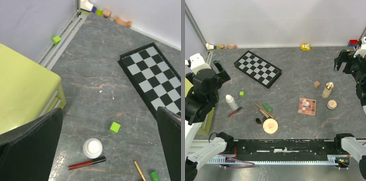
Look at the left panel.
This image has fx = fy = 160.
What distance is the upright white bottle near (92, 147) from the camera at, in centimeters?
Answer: 32.5 centimeters or so.
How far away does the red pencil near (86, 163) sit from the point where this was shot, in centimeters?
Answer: Estimated at 44.4 centimeters.
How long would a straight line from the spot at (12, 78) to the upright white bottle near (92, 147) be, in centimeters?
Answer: I get 20.9 centimeters.
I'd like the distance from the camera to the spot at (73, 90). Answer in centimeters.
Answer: I'd say 54.1 centimeters.
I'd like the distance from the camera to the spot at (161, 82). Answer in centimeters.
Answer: 52.7 centimeters.
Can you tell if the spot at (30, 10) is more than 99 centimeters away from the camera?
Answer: nope
